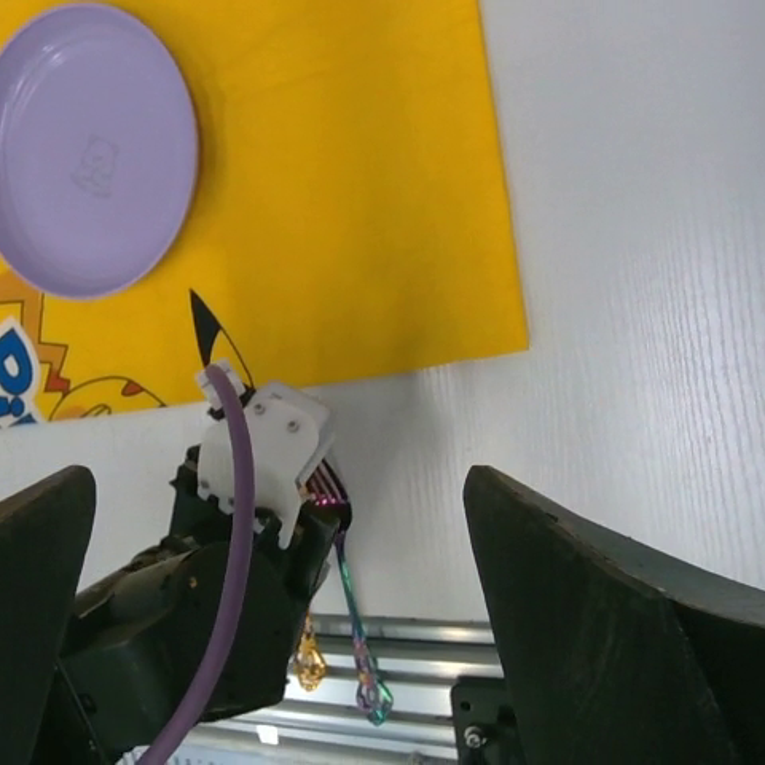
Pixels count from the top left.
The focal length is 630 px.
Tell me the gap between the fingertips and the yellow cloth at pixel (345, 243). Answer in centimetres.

~27.4 cm.

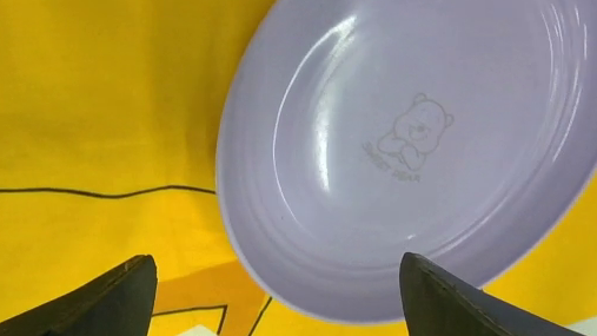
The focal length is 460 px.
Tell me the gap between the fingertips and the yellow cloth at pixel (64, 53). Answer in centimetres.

~10.6 cm.

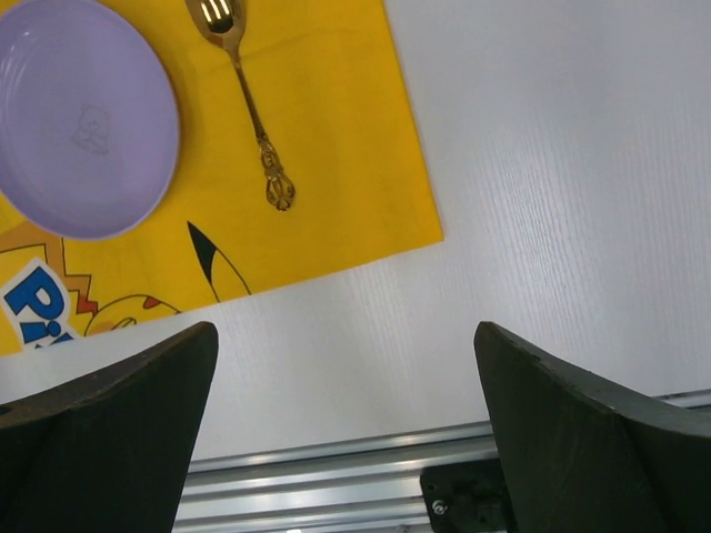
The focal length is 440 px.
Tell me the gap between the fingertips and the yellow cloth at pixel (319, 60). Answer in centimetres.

~27.4 cm.

